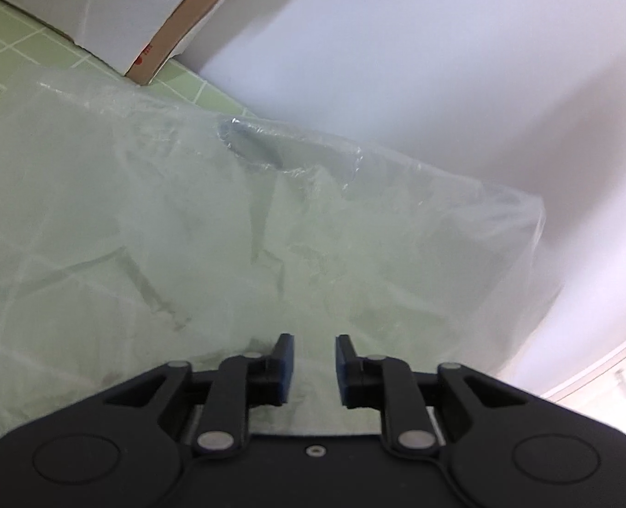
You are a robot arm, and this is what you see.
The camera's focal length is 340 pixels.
Q: When you look at this picture and think about how far things are from the camera, which would you say is nearer, point (172,425) or point (254,360)?
A: Of point (172,425) and point (254,360), the camera is closer to point (172,425).
Q: Is it point (389,402) or point (83,478) that's farther from the camera?
A: For point (389,402) versus point (83,478), the deeper object is point (389,402).
Q: Find the depth of point (276,372). No need to be exact.
A: Point (276,372) is at a depth of 10 cm.
Q: What's the depth of point (283,383) in this frame? No need to be exact.
A: The distance from the camera to point (283,383) is 9 cm.
Q: For this image, determine the depth of point (219,417). No need to be exact.
A: The distance between the lens and point (219,417) is 6 cm.
Q: For the log: distance between point (254,360) and point (83,478)? No need to be exact.
A: In the real scene, point (254,360) and point (83,478) are separated by 6 cm, point to point.
